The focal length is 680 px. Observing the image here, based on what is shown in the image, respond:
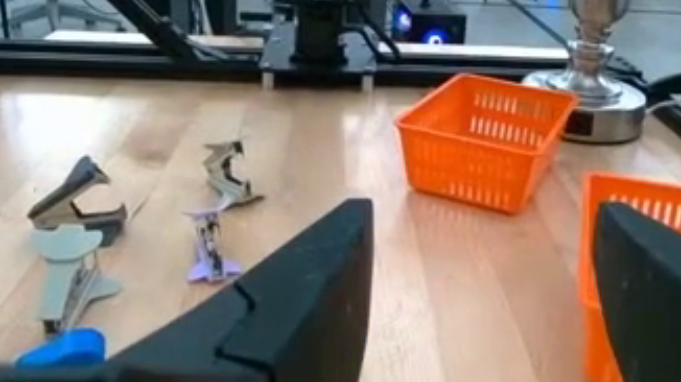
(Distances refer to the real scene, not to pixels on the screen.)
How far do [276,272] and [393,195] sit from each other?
444 millimetres

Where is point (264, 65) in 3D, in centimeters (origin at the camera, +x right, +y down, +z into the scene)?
(-8.0, -13.5, 73.3)

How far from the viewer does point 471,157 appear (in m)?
0.48

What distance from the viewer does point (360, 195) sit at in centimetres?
52.2

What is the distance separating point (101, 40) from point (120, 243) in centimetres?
42.1

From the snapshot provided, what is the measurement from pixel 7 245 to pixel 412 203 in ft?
0.88

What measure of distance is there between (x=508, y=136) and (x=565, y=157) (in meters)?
0.05

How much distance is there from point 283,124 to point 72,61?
0.867ft

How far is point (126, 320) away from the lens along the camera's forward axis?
0.39m

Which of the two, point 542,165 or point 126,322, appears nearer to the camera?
point 126,322

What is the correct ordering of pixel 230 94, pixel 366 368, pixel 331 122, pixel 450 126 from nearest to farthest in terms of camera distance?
pixel 366 368, pixel 450 126, pixel 331 122, pixel 230 94

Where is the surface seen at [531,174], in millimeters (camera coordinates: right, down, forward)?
(135, -12, 469)

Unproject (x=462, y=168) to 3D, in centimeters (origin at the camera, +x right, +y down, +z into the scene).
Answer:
(9.0, -1.7, 49.2)

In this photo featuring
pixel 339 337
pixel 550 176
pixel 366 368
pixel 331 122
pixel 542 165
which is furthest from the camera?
pixel 331 122

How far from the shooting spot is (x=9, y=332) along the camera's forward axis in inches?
15.02

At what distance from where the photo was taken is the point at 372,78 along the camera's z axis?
0.74 m

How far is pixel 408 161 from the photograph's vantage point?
515mm

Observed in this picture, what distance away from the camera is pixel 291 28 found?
0.82 metres

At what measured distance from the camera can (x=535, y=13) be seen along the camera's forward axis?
12.195 ft

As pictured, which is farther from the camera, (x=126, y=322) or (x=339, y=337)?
(x=126, y=322)

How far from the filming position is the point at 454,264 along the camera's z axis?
17.35 inches

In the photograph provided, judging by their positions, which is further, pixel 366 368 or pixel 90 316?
pixel 90 316
